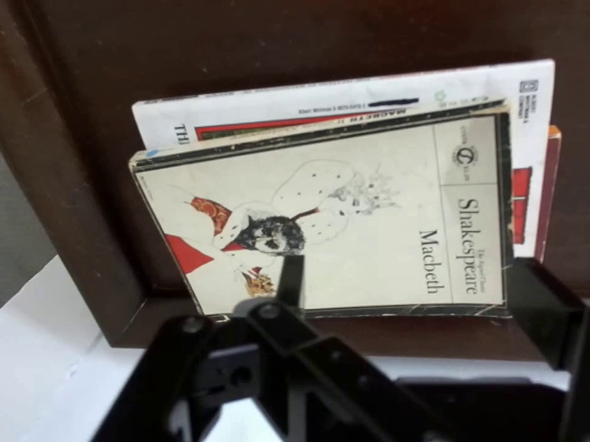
**Question:** Distance between the lowest book seen at (549, 190) and the point at (203, 337) please
Tell me briefly.
**Answer:** Around 7.1 inches, point to point.

**Question:** What is the distance between the camera and the point at (179, 290)? Tell me briefly.
**Answer:** Maybe 12.6 inches.

**Question:** How far back from the lens is the lowest book seen at (549, 190)? Tell me briefly.
**Answer:** The depth is 8.2 inches.

**Question:** distance camera the point at (572, 127)
Tell me briefly.
**Answer:** Estimated at 8.2 inches.

**Question:** Which object, the point at (420, 418) or the point at (463, 146), has more distance to the camera? Tell me briefly.
**Answer:** The point at (463, 146) sits farther back.

**Question:** how far is the point at (572, 127) from the point at (433, 46) in real life
Tell me briefly.
**Answer:** Best guess: 3.1 inches.

